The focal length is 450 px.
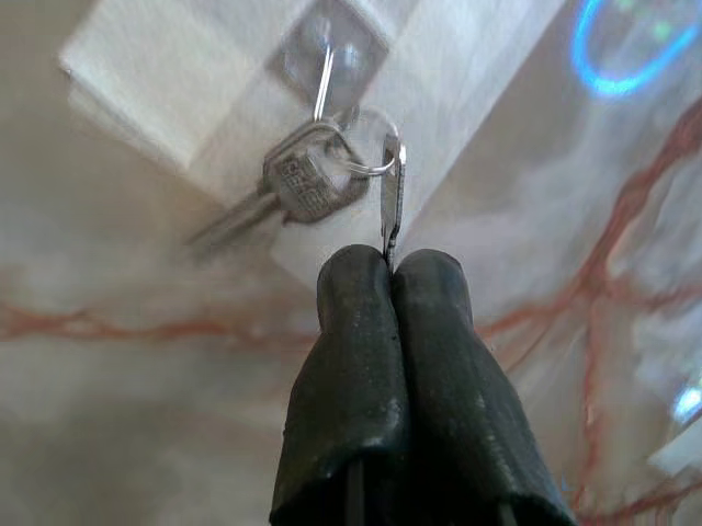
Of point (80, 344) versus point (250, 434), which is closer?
point (80, 344)

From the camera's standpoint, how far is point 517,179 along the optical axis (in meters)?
0.141

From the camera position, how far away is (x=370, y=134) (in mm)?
123

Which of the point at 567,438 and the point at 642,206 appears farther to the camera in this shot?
the point at 567,438

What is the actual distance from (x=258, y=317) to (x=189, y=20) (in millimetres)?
84

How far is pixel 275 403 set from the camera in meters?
0.160

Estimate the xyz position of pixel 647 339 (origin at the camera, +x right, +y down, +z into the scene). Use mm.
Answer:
(131, 35, 196)

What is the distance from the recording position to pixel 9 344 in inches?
4.95

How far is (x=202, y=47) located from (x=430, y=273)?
7.5cm

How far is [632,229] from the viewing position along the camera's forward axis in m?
0.163

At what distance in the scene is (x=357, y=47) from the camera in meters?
0.112

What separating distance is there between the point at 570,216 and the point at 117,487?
190 mm

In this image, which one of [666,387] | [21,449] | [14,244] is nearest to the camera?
[14,244]

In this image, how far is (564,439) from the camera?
217 mm

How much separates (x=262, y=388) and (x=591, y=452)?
180 mm

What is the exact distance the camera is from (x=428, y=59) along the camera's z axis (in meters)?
0.117

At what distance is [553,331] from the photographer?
17.9cm

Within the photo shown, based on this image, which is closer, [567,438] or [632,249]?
[632,249]

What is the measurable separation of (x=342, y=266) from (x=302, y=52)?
0.055 meters

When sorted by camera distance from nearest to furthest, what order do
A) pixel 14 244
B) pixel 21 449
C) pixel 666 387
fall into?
pixel 14 244 → pixel 21 449 → pixel 666 387

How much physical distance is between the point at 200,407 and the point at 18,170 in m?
0.091

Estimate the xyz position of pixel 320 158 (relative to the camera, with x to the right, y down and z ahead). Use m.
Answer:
(-0.009, -0.028, 0.122)

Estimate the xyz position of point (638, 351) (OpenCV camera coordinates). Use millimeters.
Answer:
(128, 41, 198)
